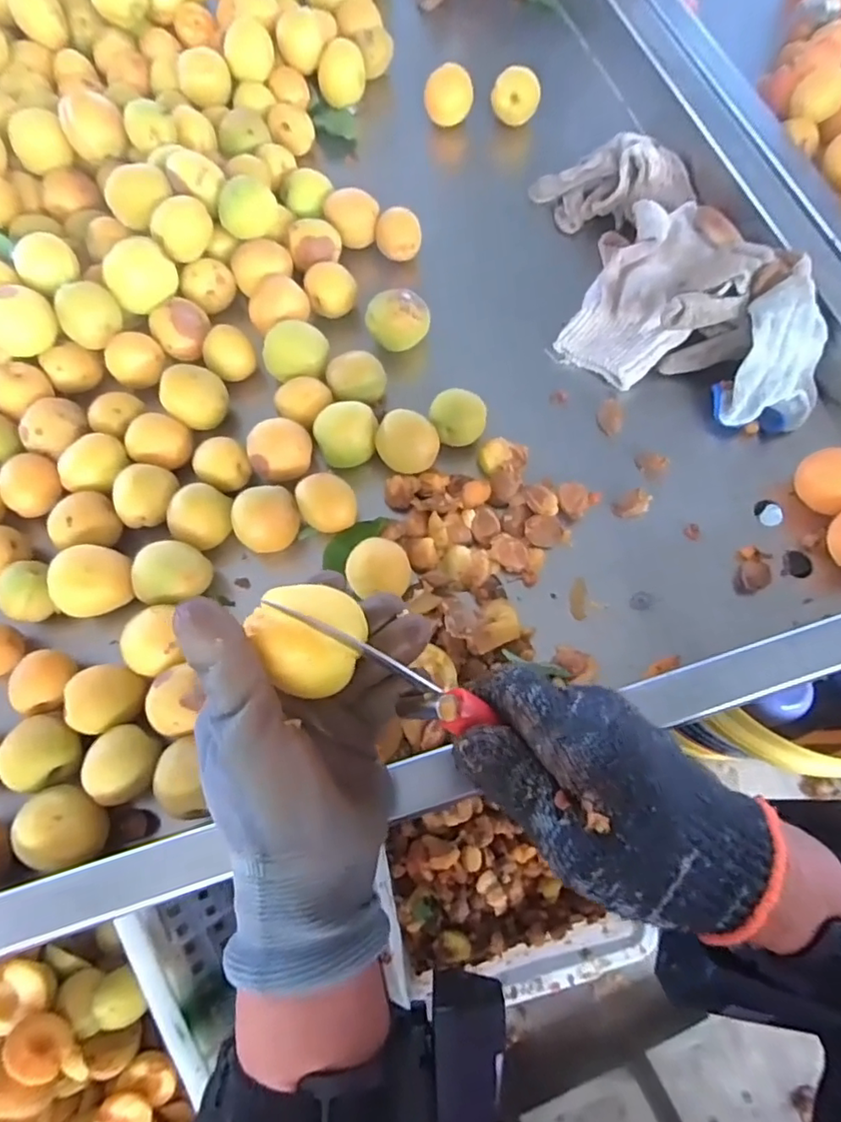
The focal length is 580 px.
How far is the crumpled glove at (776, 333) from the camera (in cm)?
40.0
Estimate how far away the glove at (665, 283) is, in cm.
42.1
